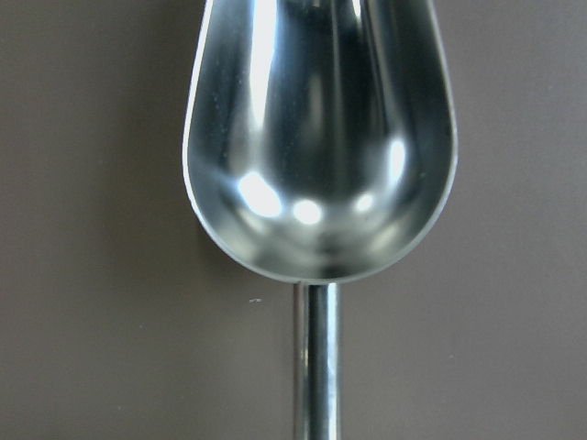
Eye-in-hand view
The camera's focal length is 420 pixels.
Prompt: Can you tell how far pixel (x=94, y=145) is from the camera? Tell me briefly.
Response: Roughly 0.199 m from the viewpoint.

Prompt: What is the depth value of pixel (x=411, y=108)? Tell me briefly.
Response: It's about 0.177 m away.

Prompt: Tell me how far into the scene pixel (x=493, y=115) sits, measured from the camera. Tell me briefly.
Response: 0.186 m from the camera.

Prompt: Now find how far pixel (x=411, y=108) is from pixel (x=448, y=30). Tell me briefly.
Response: Somewhere around 0.039 m.

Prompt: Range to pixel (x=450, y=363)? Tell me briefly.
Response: The depth is 0.203 m.

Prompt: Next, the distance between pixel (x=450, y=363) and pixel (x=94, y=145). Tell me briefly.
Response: Roughly 0.198 m.

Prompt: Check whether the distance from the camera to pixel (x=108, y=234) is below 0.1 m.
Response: no

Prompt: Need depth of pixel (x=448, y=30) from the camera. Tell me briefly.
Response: 0.182 m, roughly.

